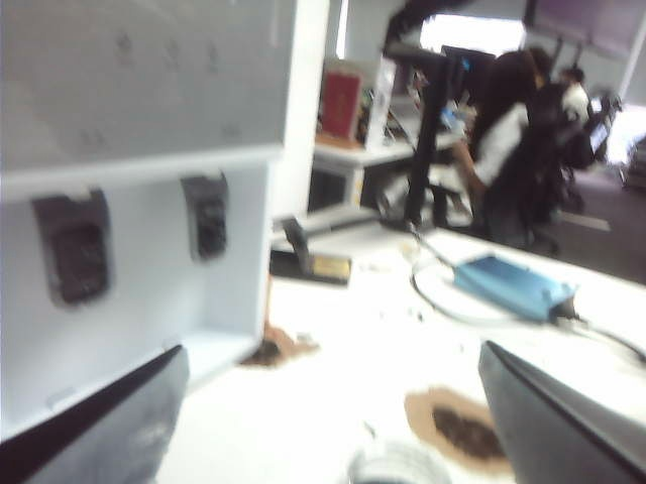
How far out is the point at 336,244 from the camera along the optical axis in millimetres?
774

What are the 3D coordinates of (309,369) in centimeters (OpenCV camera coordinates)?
(-2.3, 12.9, 46.8)

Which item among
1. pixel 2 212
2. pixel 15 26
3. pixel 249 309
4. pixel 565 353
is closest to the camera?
pixel 15 26

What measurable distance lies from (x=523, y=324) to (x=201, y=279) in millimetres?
416

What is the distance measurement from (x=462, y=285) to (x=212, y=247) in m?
0.404

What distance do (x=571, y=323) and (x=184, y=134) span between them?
55.0 centimetres

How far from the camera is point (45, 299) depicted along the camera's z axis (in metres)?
0.305

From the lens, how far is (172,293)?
15.93 inches

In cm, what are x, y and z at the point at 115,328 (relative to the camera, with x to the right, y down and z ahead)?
(-17.4, 6.8, 37.1)

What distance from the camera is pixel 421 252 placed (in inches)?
30.58

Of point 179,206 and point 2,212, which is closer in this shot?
point 2,212

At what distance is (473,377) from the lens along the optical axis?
477 millimetres

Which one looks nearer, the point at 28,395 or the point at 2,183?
the point at 2,183

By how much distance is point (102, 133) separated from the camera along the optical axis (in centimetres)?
26.3

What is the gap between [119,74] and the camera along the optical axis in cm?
26.0

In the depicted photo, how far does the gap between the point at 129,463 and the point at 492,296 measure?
0.620 meters

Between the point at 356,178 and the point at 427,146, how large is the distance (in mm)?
911

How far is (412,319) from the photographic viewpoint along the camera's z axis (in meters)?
0.568

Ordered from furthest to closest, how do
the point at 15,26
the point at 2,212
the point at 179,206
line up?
1. the point at 179,206
2. the point at 2,212
3. the point at 15,26

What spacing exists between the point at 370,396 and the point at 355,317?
0.448 ft

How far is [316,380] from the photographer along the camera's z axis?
1.492ft

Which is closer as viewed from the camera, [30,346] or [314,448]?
[30,346]

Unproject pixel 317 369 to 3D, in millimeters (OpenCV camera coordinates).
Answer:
(-14, 129, 469)
